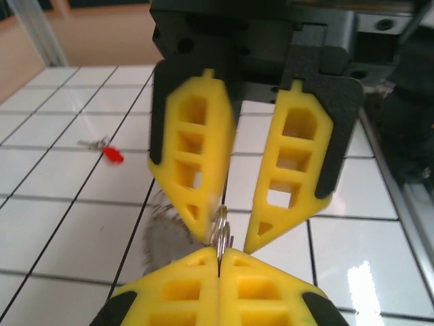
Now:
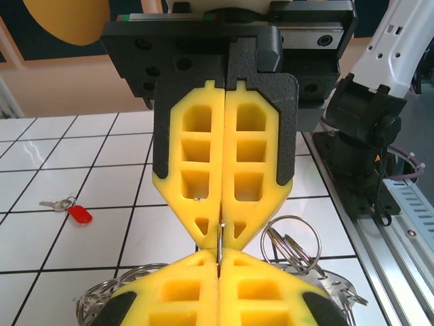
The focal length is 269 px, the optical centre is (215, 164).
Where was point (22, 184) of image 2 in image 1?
[63, 125]
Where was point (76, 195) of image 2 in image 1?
[111, 138]
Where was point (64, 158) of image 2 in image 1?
[101, 105]
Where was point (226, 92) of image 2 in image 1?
moved
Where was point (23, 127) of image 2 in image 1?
[67, 75]
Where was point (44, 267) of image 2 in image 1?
[77, 197]
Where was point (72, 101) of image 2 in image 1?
[113, 54]
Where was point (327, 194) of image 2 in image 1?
[371, 155]
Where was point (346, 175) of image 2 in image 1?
[397, 138]
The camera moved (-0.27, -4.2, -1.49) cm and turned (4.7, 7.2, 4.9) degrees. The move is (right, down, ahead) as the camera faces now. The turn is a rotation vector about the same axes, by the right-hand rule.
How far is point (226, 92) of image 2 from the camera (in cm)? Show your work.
In image 1: it moved, so can't triangulate
Estimated depth ≈ 9.8 cm
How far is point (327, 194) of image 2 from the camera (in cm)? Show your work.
In image 1: (371, 155)
Lens distortion: small
With the camera's turn undone = (371, 155) rotated by (-4.7, -7.2, -4.9) degrees = (328, 166)
Disparity in y = 166 − 194 = -28 px
Pixels from centre = 166 − 164 = 2 px
Depth = (focal length × move down − pixels from centre × move ahead) ÷ disparity = (269 × (-4.2) − 2 × (-1.49)) ÷ (-28) = (-1129.8 − (-2.98)) ÷ (-28) = -1126.82 ÷ (-28) = 40.2 cm
